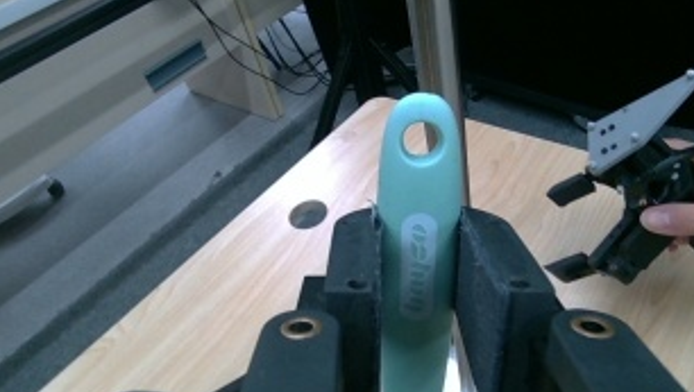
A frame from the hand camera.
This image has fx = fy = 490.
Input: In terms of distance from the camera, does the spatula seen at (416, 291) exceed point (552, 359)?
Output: yes
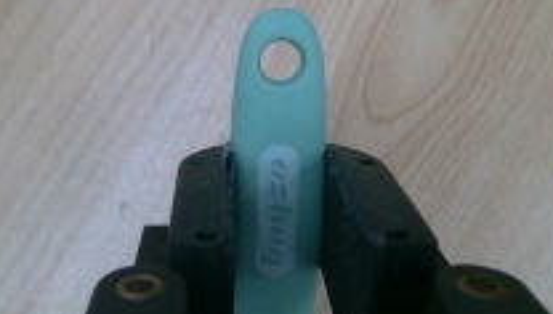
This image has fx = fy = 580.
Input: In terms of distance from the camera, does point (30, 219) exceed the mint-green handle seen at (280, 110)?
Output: yes
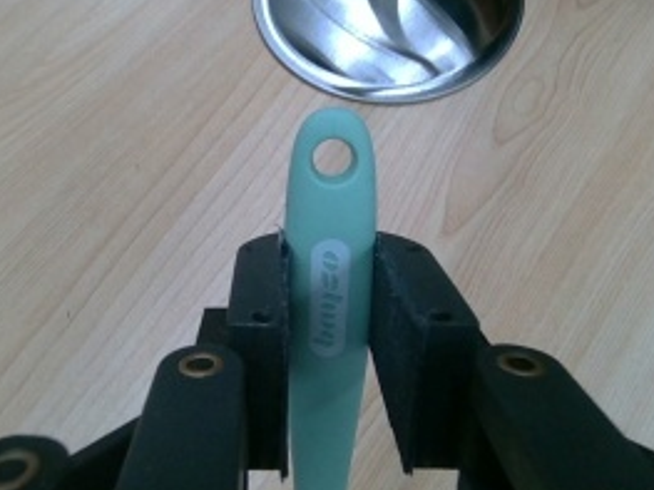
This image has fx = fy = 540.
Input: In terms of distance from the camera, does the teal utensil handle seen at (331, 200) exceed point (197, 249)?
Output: no
